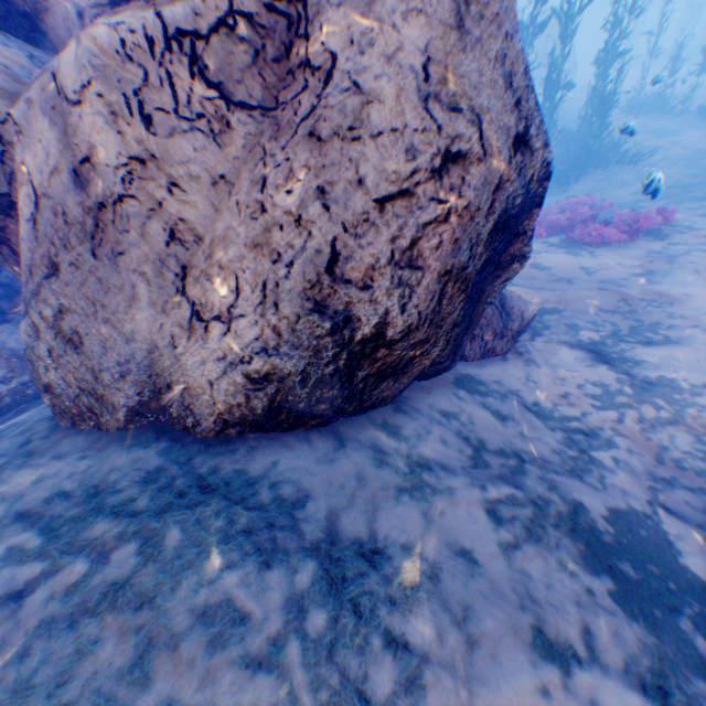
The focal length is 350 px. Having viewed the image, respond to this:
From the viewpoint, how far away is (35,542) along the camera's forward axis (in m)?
2.16

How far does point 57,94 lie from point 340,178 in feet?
6.69

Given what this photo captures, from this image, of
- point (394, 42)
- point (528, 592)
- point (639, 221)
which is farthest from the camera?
point (639, 221)

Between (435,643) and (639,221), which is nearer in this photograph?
(435,643)

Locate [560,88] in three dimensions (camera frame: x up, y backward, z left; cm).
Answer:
(922, -1231, -725)

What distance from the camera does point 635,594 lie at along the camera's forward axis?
2539 mm

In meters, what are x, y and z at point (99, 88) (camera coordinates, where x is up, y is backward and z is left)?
(1.67, -2.24, 1.60)

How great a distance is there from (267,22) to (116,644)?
3.73 m

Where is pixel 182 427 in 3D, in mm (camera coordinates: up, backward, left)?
(-591, -2801, 1352)

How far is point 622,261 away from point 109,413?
893 cm

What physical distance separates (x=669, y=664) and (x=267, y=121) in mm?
4425

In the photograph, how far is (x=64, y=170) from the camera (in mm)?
2502

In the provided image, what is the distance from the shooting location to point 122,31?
2.20 metres

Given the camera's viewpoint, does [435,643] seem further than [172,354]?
No

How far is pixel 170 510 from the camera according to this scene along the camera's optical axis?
7.59ft

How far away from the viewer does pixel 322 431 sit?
2912 millimetres

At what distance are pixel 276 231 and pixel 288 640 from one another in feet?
7.82

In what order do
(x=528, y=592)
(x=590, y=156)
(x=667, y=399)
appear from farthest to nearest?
(x=590, y=156)
(x=667, y=399)
(x=528, y=592)

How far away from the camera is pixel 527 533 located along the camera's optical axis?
2660mm

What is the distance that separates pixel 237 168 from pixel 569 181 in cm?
1562

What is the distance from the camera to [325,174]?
2.22 meters

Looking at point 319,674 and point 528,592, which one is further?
point 528,592

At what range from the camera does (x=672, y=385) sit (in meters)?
4.70
